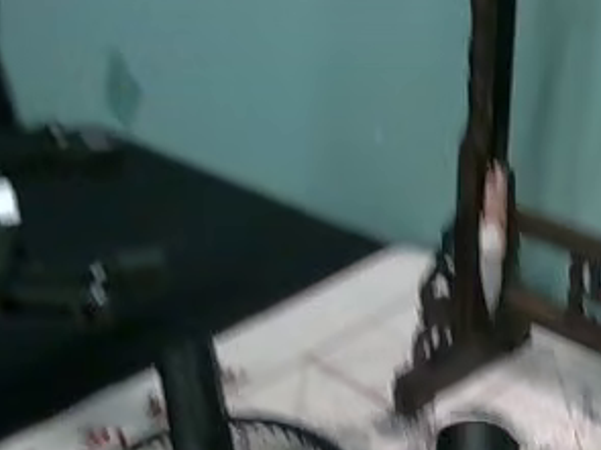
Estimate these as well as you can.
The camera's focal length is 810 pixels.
<question>For this image, is the camera closer to pixel (x=595, y=336) or not, when compared with pixel (x=320, y=391)?</question>
<answer>Yes</answer>
<question>For this image, is the camera closer to pixel (x=469, y=151) or not, when compared with pixel (x=349, y=332)?</question>
<answer>Yes</answer>
<question>For this image, is the camera closer to pixel (x=21, y=33) or not, when compared with pixel (x=29, y=159)?</question>
<answer>No</answer>
<question>Work out how far pixel (x=186, y=292) is from the camera's viewpoint. Round it. Tell me briefly.</question>
<answer>Close to 54 centimetres.</answer>
